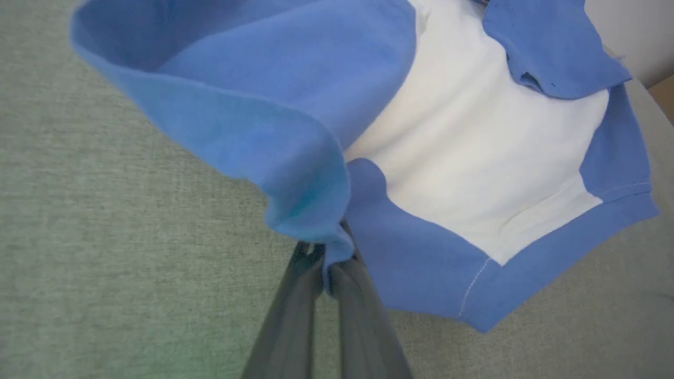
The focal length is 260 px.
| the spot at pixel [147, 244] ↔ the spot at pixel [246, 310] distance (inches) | 1.8 |
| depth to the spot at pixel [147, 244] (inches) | 3.9 |
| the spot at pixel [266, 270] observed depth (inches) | 4.3 |
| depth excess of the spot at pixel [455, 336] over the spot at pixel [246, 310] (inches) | 0.8 |
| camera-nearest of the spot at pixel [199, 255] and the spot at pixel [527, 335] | spot at pixel [199, 255] |
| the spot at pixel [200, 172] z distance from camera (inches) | 4.4 |
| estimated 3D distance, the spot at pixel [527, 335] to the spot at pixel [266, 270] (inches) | 5.6 |
